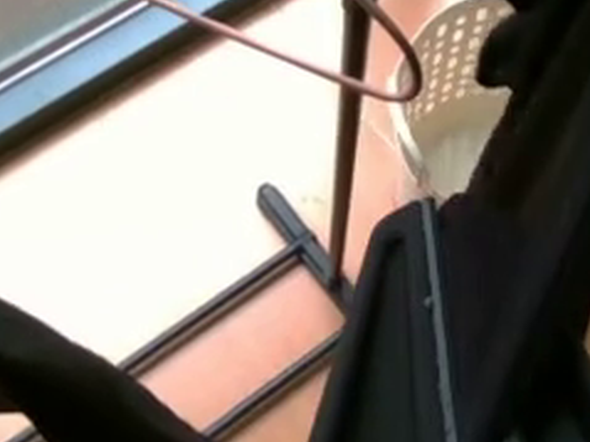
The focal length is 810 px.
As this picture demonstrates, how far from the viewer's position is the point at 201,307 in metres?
1.378

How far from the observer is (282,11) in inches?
64.81

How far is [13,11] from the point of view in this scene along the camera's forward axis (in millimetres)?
1361

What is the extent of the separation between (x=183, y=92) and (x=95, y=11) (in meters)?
0.208

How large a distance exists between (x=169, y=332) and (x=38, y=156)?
0.416 meters

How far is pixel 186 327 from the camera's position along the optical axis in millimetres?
1368

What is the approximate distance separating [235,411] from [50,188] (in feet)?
1.723

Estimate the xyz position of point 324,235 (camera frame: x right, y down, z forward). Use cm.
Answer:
(5.3, 2.7, 143.7)

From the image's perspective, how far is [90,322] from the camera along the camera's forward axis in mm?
1389

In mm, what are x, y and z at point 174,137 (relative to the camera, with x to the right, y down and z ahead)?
(-220, -153, 1521)

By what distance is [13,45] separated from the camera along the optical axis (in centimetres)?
142.2

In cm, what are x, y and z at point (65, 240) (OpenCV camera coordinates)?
(-39.6, 3.6, 144.4)

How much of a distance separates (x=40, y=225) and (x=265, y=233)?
0.389m

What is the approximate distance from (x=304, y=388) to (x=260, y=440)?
0.111 m

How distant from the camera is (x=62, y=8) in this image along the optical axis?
142.1 cm

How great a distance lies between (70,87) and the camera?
146.4 cm

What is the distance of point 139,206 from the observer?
1.468 metres
